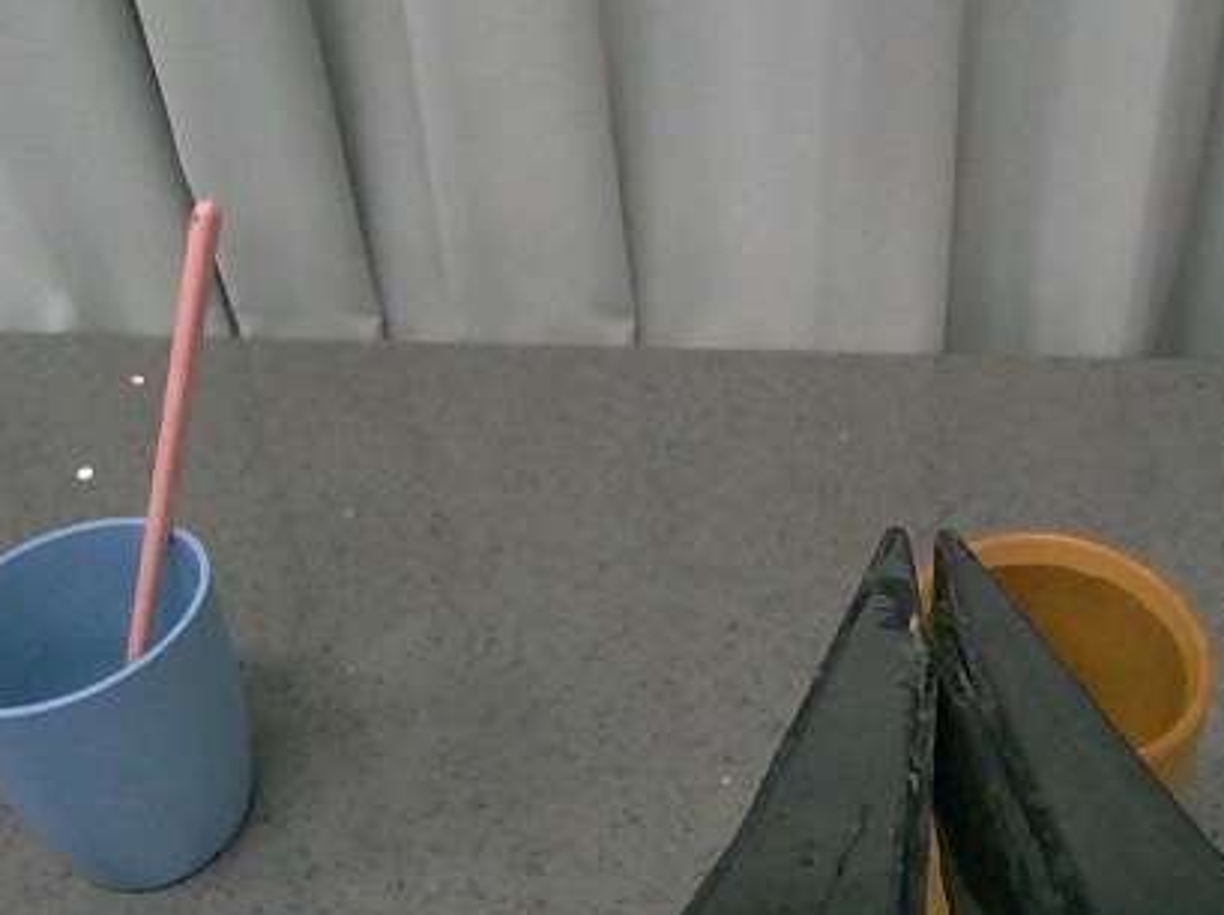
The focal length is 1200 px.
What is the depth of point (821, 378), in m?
0.631
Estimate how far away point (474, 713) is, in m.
0.445
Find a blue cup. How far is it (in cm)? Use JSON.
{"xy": [115, 758], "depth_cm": 34.2}
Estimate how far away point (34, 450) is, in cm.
58.3
